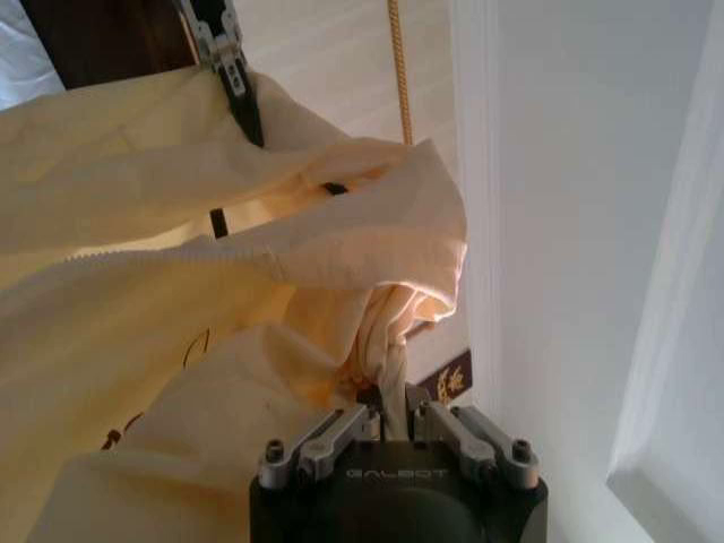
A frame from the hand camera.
So how far away from us is the spot at pixel (669, 281) in this picture, in metres? Just the number.
1.47
So how far away from us is the spot at pixel (603, 140) in this picture, in metres? Just the number.
1.46
So how far away from us is the spot at pixel (602, 377) in this picture, in metres? Just the number.
1.90
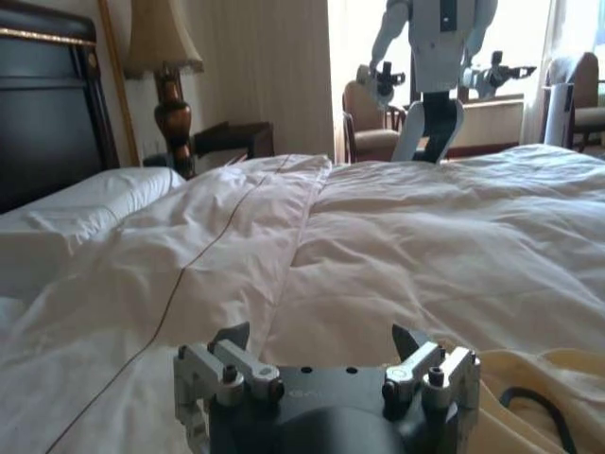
So how far away from us is the clothes at (558, 373) in this picture, in metres? Just the number.
0.38
So how far away from us is the lamp at (166, 67) in this picture, in metres? Just the number.
1.72
So how far away from us is the spot at pixel (575, 78) in this picture, in metres? Just the number.
3.03
